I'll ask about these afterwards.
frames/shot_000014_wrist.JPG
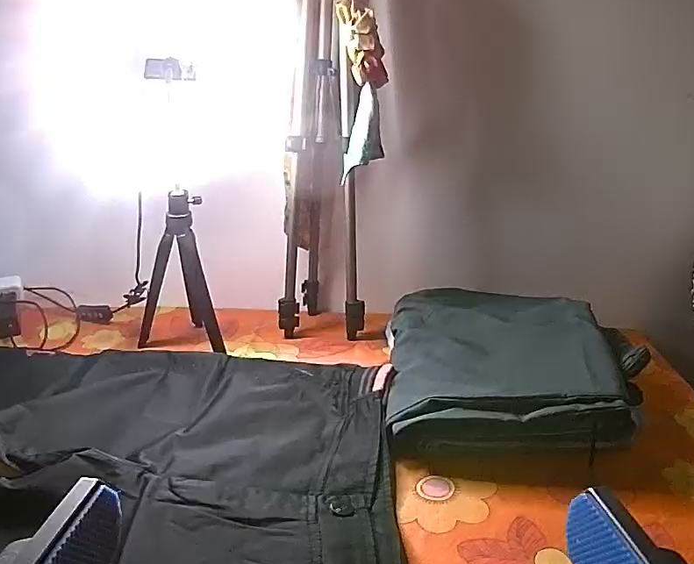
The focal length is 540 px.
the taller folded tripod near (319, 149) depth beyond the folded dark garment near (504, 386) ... 16.3 centimetres.
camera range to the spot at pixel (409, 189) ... 71.7 centimetres.
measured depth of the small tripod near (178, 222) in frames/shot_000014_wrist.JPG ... 60.0 centimetres.
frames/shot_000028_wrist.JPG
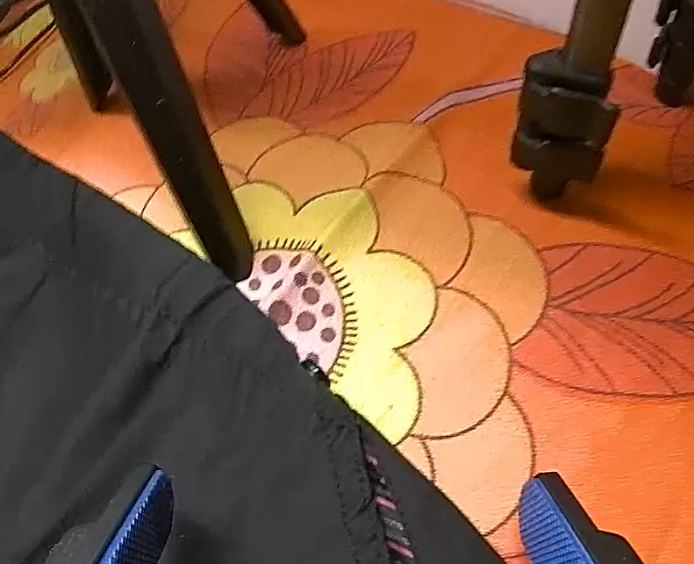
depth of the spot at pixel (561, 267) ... 15.2 centimetres.
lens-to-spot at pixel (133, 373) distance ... 14.2 centimetres.
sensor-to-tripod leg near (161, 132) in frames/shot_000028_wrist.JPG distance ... 13.1 centimetres.
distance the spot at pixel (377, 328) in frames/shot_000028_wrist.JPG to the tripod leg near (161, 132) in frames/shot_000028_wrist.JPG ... 7.9 centimetres.
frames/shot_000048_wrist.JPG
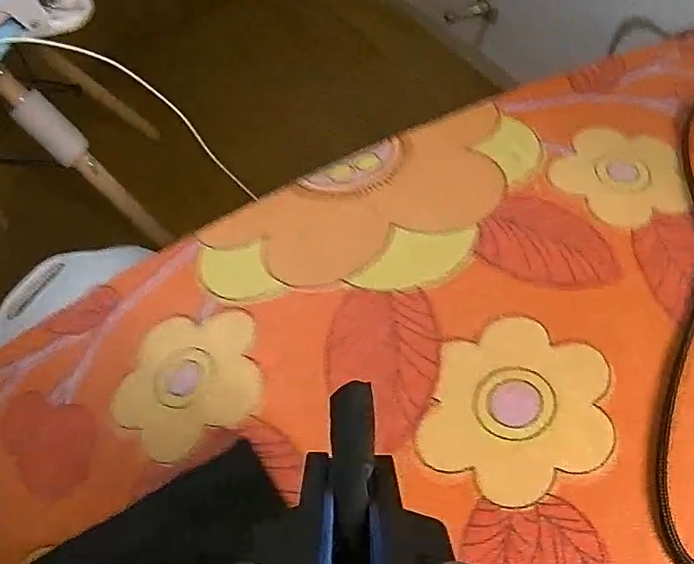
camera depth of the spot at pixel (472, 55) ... 83.6 centimetres.
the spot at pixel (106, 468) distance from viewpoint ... 17.4 centimetres.
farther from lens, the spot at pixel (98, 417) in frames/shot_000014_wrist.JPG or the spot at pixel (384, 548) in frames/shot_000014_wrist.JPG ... The spot at pixel (98, 417) in frames/shot_000014_wrist.JPG.
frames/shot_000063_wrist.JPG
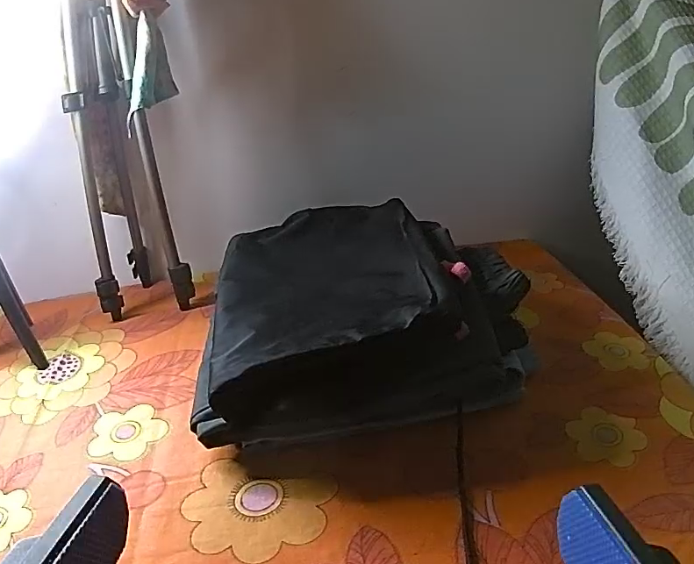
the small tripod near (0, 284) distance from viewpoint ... 46.7 centimetres.
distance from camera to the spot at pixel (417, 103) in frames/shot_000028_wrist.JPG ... 19.1 centimetres.
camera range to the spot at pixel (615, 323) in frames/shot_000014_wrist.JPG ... 76.3 centimetres.
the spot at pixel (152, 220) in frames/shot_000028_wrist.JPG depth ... 18.2 centimetres.
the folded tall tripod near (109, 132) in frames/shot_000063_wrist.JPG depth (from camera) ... 51.8 centimetres.
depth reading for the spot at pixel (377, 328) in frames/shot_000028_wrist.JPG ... 15.1 centimetres.
